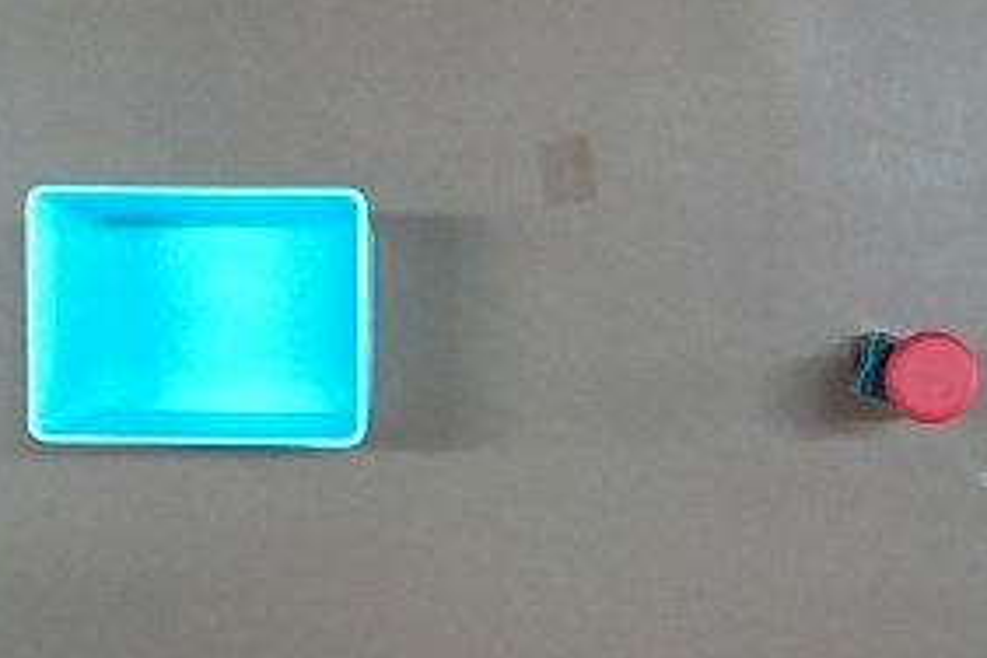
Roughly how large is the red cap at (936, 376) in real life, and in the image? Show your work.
Actual size ≈ 3.9 cm
Edges: (883, 376), (978, 376)
Size in the image = 978 − 883 = 95 px
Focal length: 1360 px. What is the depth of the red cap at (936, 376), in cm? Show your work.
Distance = focal length × actual size / size in the image = 1360 × 3.9 / 95 = 55.8 cm
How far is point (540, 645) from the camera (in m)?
0.65
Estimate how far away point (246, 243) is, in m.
0.64
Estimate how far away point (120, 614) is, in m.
0.65
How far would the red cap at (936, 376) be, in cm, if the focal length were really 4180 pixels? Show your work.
Distance = focal length × actual size / size in the image = 4180 × 3.9 / 95 = 171.6 cm
